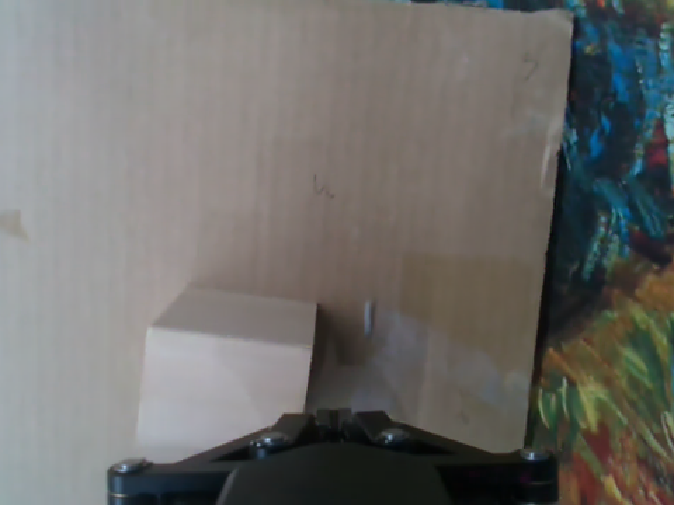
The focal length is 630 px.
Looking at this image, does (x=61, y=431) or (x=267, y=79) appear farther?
(x=61, y=431)

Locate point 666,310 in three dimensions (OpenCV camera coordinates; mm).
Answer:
(154, 27, 296)

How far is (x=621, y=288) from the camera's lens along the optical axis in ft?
0.965

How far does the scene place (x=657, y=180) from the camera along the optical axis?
0.285 m

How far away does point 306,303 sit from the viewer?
28.2 cm

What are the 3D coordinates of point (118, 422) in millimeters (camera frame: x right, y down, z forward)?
(-101, 79, 296)

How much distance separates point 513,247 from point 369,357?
8.2 centimetres

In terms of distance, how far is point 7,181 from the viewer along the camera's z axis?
0.275 m

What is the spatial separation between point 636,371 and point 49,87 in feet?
0.962

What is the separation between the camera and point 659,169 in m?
0.284

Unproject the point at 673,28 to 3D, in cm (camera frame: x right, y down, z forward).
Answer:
(14.5, -9.7, 27.3)

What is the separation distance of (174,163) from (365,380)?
0.427ft

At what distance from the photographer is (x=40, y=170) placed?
0.275 metres

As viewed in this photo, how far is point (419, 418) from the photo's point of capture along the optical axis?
298mm

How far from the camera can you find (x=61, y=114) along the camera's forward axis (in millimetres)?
271

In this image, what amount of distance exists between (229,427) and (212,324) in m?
0.038

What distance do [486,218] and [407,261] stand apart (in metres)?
0.040

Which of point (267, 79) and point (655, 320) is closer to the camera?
point (267, 79)

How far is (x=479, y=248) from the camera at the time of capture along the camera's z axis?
284 mm

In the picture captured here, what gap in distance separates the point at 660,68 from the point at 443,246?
0.401ft
